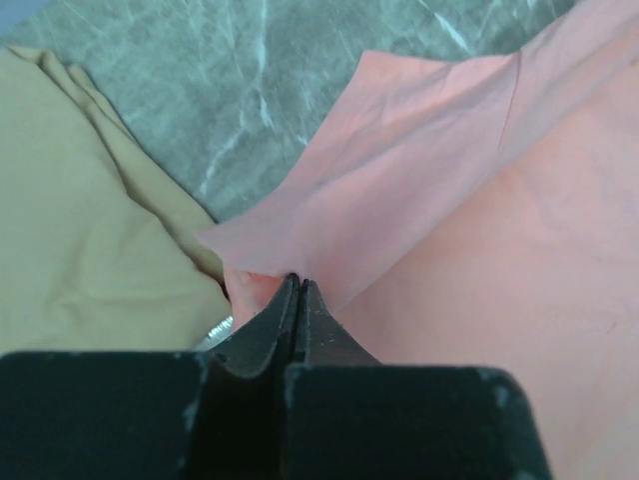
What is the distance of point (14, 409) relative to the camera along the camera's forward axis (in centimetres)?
3.1

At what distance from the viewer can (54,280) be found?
23.0 cm

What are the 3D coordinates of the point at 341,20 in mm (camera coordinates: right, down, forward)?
(17, -155, 272)

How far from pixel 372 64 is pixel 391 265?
13.9 centimetres

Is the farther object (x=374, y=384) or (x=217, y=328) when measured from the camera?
(x=217, y=328)

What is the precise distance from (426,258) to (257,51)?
184mm

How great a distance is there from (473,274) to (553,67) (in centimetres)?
14.8

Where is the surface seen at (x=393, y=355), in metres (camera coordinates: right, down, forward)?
(0.050, 0.074, 0.258)

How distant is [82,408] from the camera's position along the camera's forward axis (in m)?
0.031

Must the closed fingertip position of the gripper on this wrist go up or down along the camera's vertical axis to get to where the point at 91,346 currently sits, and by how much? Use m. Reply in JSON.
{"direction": "down", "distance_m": 0.044}

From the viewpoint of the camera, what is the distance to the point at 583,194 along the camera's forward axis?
0.874 feet

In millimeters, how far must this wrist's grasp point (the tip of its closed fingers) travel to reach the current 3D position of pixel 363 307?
119

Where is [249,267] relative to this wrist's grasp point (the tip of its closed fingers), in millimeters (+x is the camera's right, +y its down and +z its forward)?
(-34, -3, 77)

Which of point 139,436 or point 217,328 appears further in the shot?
point 217,328

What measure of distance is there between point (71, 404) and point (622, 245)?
329 mm

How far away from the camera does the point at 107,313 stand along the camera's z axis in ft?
0.761

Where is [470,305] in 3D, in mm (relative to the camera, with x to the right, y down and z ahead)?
(102, 42, 261)

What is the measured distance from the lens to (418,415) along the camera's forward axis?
0.101 feet

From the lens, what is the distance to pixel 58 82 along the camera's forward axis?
244 millimetres

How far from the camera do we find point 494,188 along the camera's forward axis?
0.265m

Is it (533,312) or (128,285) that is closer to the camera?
(128,285)

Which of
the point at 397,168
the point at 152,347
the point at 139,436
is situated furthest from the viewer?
the point at 397,168

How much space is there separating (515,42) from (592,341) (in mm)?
214

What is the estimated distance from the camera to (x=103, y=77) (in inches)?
10.45

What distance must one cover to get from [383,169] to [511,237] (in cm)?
10.0

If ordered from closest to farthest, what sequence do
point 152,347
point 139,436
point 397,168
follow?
point 139,436 → point 152,347 → point 397,168

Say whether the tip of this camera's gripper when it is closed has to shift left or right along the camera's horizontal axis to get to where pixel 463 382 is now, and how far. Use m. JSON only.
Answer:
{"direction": "right", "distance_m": 0.018}
